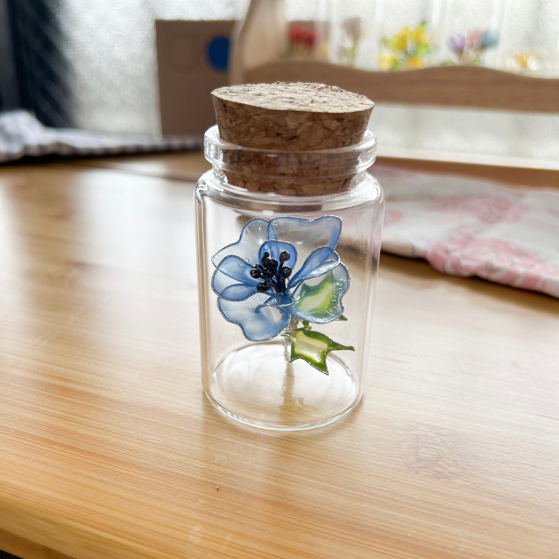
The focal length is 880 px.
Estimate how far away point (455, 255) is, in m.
0.32
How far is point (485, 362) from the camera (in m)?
0.26
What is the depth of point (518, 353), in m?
0.26
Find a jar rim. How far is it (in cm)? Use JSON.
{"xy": [348, 149], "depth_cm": 21.0}
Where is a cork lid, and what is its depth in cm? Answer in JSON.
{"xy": [289, 128], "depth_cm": 20.4}
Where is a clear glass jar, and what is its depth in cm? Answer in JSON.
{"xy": [286, 282], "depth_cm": 22.3}
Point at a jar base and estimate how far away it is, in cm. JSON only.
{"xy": [281, 388], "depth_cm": 24.1}
